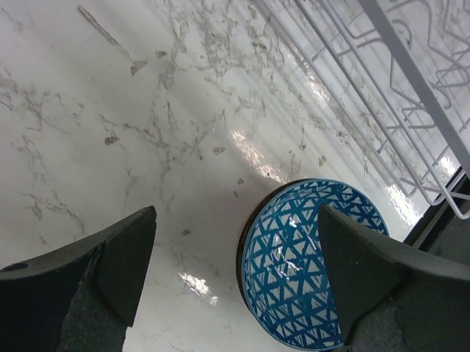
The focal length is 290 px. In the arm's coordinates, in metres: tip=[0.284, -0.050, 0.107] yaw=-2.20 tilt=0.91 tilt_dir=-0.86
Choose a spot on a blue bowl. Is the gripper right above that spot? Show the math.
Blue bowl: pixel (281, 270)
Where the gripper would land: (204, 198)
Error right in the image ≈ 0.060 m
Error up in the image ≈ -0.060 m
Image right, in the arm's axes = (cos(yaw), sin(yaw)) = (cos(-2.20), sin(-2.20)) = (-0.589, -0.808)
Image up, in the arm's axes = (-sin(yaw), cos(yaw)) = (0.808, -0.589)
Move = error right × image right + error up × image up = 0.060 × (-0.589, -0.808) + (-0.060) × (0.808, -0.589) = (-0.084, -0.013) m
New position = tip + move = (0.284, -0.050) + (-0.084, -0.013) = (0.200, -0.063) m
Distance to move = √((-0.084)² + (-0.013)²) = 0.085 m
Lined up (within 0.02 m)? 0.085 ≥ 0.02, so no
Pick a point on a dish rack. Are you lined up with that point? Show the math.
Dish rack: pixel (404, 99)
Where the gripper would land: (204, 198)
Error right in the image ≈ 0.221 m
Error up in the image ≈ 0.102 m
Image right, in the arm's axes = (cos(yaw), sin(yaw)) = (cos(-2.20), sin(-2.20)) = (-0.589, -0.808)
Image up, in the arm's axes = (-sin(yaw), cos(yaw)) = (0.808, -0.589)
Move = error right × image right + error up × image up = 0.221 × (-0.589, -0.808) + 0.102 × (0.808, -0.589) = (-0.048, -0.239) m
New position = tip + move = (0.284, -0.050) + (-0.048, -0.239) = (0.236, -0.289) m
Distance to move = √((-0.048)² + (-0.239)²) = 0.244 m
Lined up (within 0.02 m)? 0.244 ≥ 0.02, so no
